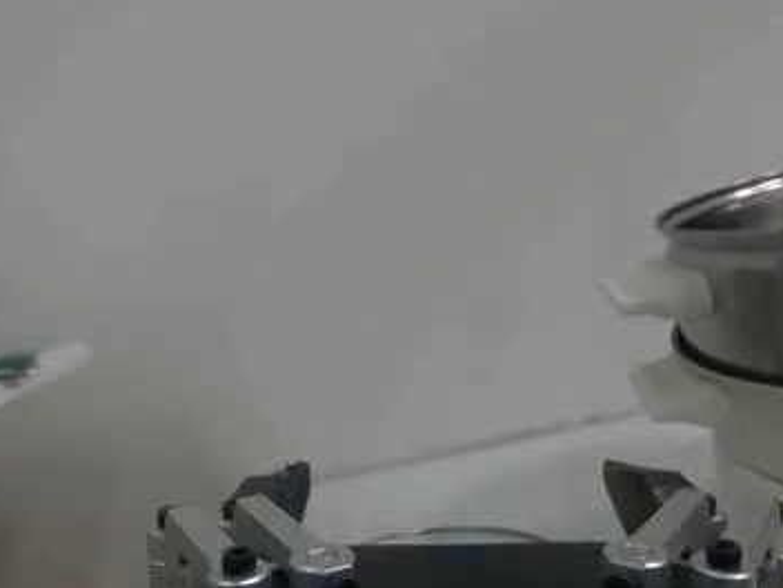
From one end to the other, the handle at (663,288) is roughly 5.5 centimetres.
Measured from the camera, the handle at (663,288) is 36.5 centimetres away.
